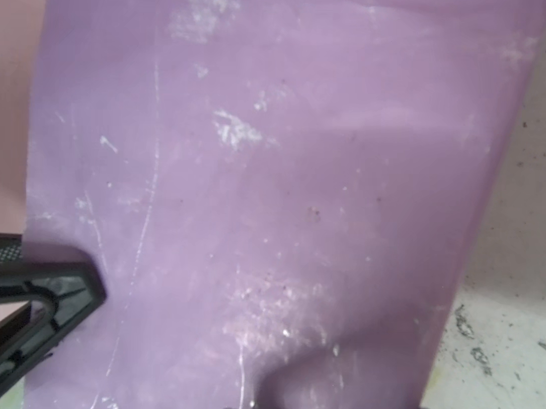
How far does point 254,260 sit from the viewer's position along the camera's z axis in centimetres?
9.6

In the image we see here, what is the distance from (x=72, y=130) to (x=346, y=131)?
8.8cm

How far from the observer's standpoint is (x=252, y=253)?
0.096 meters

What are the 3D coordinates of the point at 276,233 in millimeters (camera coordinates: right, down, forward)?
(1, 8, 94)

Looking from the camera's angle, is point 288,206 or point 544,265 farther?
point 544,265

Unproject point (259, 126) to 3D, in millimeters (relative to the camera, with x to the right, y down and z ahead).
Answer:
(-3, -19, 95)

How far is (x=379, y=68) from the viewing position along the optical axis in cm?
8.8

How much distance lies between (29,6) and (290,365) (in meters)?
0.270

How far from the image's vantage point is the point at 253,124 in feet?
0.313

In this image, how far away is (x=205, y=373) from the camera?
106 millimetres

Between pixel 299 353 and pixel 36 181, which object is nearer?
pixel 299 353

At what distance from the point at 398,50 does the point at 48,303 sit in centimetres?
12.5

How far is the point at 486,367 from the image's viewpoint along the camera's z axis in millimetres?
134

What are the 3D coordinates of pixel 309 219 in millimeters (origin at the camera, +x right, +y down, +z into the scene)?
(10, 4, 90)

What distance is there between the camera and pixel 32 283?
0.367 feet

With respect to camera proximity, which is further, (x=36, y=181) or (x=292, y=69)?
(x=36, y=181)

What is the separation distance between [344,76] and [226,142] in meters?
0.036

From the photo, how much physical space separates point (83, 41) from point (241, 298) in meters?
0.088

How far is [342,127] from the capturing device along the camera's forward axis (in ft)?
0.286

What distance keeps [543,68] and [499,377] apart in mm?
123

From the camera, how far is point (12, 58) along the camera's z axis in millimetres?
260
